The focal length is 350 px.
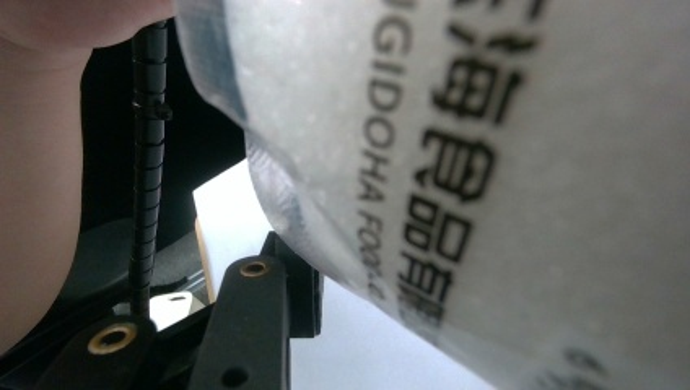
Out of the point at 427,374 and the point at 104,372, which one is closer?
the point at 104,372

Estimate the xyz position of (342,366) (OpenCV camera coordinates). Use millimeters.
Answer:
(-1, 102, 211)

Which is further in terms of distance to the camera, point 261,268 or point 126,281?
point 126,281

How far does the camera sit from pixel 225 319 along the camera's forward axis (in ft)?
0.22

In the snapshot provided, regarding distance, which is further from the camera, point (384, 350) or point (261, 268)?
point (384, 350)

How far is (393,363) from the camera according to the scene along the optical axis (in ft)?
0.66

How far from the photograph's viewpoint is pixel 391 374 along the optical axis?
0.648 feet

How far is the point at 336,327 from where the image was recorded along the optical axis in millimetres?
230

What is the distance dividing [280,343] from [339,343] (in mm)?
174

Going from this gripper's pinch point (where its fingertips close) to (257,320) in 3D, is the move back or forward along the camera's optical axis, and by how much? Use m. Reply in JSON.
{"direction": "back", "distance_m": 0.046}

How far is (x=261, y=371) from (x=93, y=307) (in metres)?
0.27

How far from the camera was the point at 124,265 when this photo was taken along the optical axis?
0.880 ft

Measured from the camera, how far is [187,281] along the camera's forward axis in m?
1.32

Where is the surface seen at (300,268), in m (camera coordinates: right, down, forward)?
(-0.011, 0.019, 0.092)

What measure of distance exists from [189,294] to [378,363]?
1.15m

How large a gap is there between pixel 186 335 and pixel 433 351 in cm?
15.9

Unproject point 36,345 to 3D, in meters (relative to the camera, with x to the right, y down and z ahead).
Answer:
(-0.222, 0.108, 0.254)

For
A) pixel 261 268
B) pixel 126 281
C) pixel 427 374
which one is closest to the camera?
pixel 261 268

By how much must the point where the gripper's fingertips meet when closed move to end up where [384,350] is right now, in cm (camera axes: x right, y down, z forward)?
(1.5, 8.3, 9.5)

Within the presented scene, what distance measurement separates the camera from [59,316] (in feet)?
0.82

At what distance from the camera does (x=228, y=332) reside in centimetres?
6.3

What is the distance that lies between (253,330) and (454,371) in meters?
0.16

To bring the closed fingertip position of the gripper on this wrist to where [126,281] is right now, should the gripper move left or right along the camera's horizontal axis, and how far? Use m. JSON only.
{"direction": "left", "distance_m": 0.170}

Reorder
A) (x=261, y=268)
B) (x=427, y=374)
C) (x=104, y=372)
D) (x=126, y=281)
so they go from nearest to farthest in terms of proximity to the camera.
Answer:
(x=104, y=372)
(x=261, y=268)
(x=427, y=374)
(x=126, y=281)

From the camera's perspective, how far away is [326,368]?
0.703ft

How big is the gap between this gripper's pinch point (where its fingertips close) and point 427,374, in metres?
0.12
